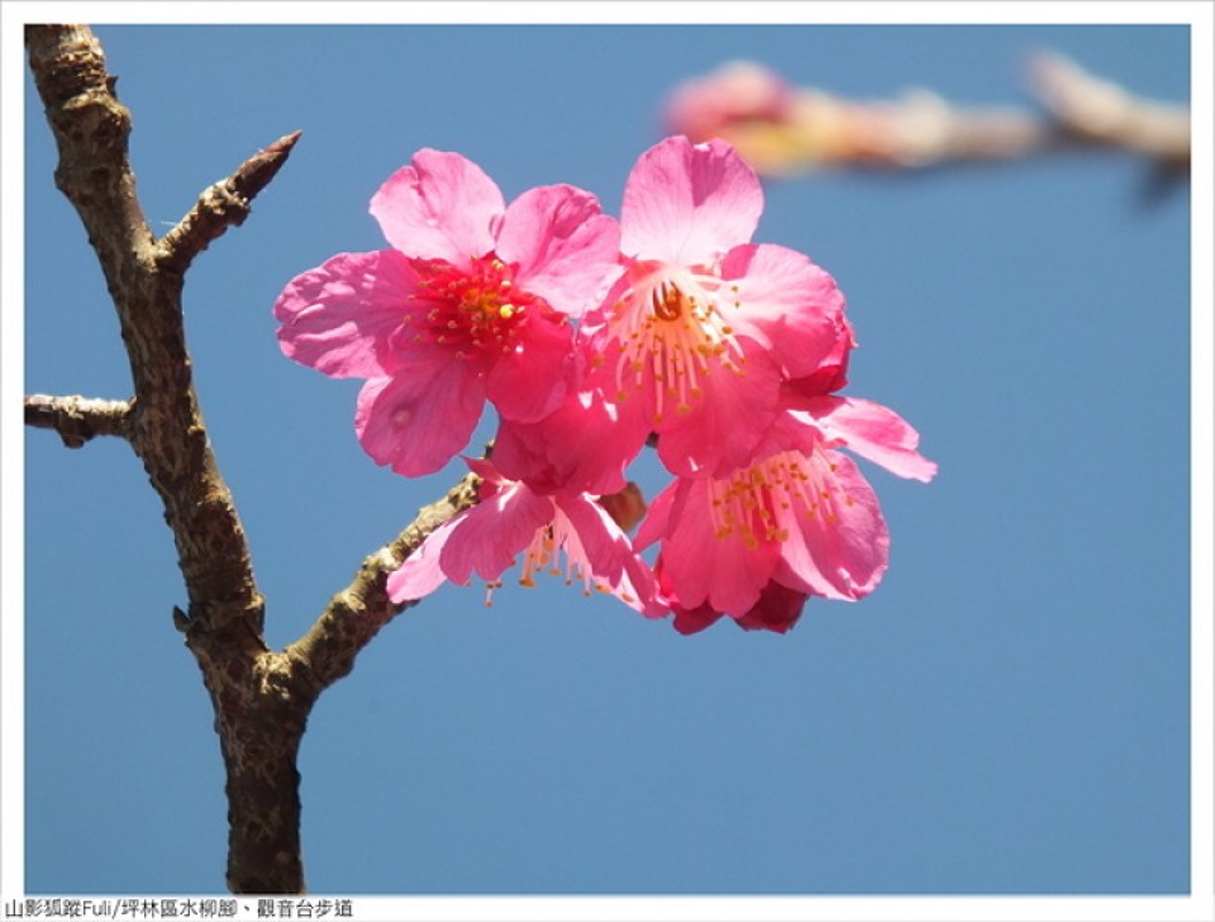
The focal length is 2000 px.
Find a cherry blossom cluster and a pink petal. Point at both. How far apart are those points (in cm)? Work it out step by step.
Cherry blossom cluster: pixel (611, 388), depth ≈ 16.2 cm
Pink petal: pixel (570, 447), depth ≈ 16.1 cm
Gap in the image plane ≈ 0.6 cm
Depth gap = 16.2 − 16.1 = 0.1 cm
Total distance = √(gap in the image plane² + depth gap²) = √(0.6² + 0.1²) = 0.6 cm
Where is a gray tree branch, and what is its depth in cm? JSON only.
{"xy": [190, 464], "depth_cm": 18.2}
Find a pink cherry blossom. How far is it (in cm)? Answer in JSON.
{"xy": [705, 310], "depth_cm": 16.8}
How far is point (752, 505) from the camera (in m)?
0.173
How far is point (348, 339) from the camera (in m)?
0.170
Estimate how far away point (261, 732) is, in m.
0.190
